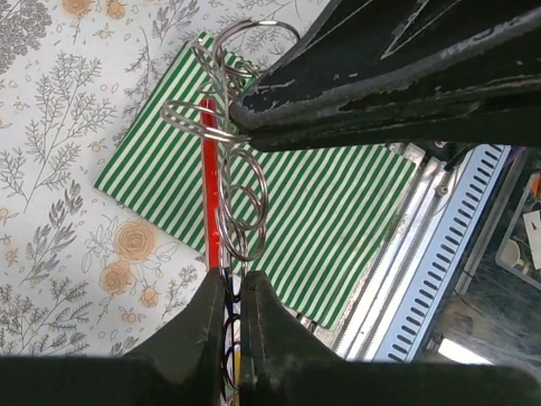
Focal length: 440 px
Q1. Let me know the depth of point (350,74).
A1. About 100 mm

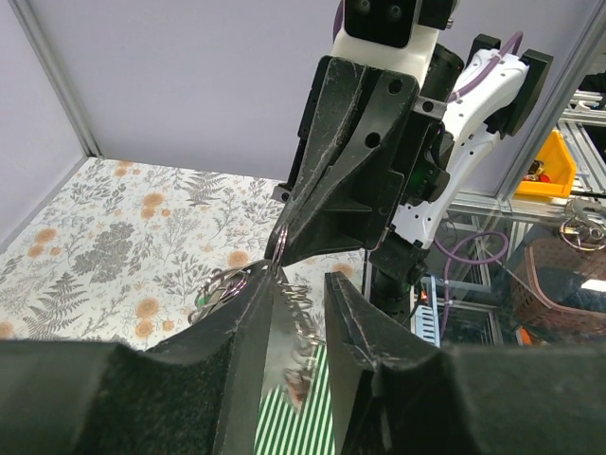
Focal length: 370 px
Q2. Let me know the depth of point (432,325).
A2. About 628 mm

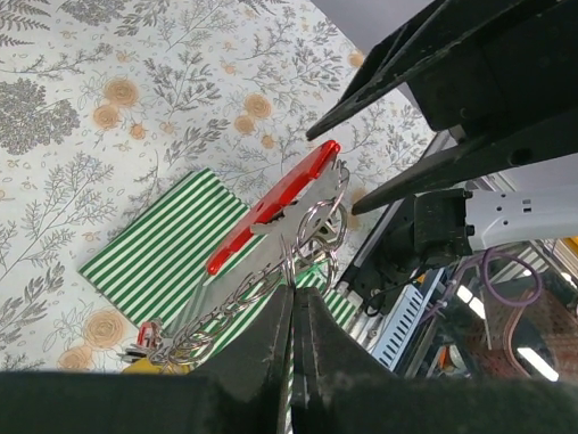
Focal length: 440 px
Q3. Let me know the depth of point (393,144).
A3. About 731 mm

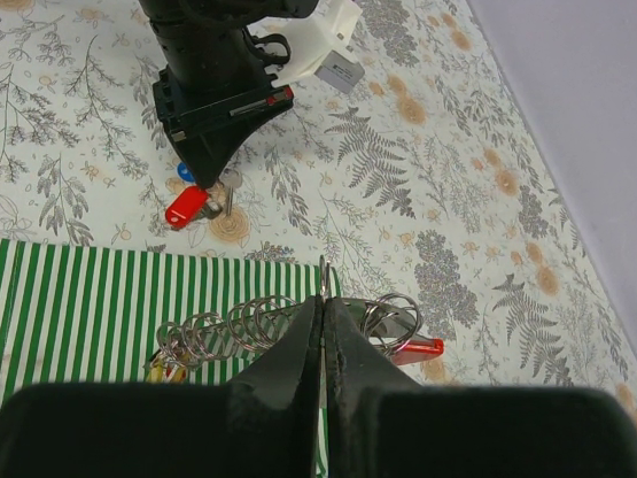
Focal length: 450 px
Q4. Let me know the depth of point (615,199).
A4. About 636 mm

